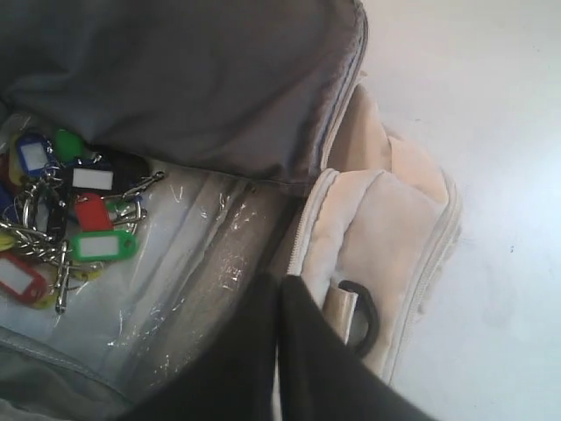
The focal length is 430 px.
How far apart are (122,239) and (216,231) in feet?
0.23

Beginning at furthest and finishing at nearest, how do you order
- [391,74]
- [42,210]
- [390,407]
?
1. [391,74]
2. [42,210]
3. [390,407]

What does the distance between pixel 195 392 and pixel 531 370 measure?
0.40 metres

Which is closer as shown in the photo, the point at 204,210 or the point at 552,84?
the point at 204,210

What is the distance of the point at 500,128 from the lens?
44.0 cm

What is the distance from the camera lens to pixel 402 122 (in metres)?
0.43

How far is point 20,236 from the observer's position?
30.1 cm

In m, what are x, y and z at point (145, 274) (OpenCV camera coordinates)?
(-0.099, 0.061, 0.321)

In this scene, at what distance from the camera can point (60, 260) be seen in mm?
308

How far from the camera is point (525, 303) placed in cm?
38.5

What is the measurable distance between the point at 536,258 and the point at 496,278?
44 mm

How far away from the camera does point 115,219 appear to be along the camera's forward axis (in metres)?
0.32

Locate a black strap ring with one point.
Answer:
[363, 316]

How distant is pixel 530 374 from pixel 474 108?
25.1 centimetres

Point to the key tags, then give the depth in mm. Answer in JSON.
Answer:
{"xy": [60, 228], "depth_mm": 308}

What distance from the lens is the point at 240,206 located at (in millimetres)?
343

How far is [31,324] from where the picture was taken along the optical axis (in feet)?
0.99

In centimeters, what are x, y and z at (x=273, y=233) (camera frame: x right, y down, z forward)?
(-0.5, 3.4, 34.1)
